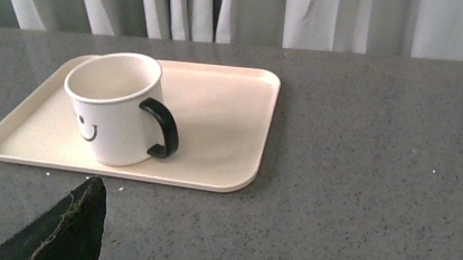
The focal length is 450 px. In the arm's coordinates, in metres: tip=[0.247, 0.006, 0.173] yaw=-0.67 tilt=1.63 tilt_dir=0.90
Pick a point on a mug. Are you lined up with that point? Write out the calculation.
Mug: pixel (125, 123)
Spot straight below the gripper: below the image
Error right in the image ~ -0.134 m
Error up in the image ~ 0.290 m
Image right, in the arm's axes = (cos(yaw), sin(yaw)) = (cos(-0.67), sin(-0.67)) = (0.784, -0.621)
Image up, in the arm's axes = (-sin(yaw), cos(yaw)) = (0.621, 0.784)
Move = error right * image right + error up * image up = -0.134 * (0.784, -0.621) + 0.290 * (0.621, 0.784) = (0.075, 0.311) m
Goal = tip + move = (0.247, 0.006) + (0.075, 0.311) = (0.322, 0.317) m
Distance to move = sqrt(0.075**2 + 0.311**2) = 0.320 m
Lined up (within 0.02 m)? 0.320 >= 0.02, so no
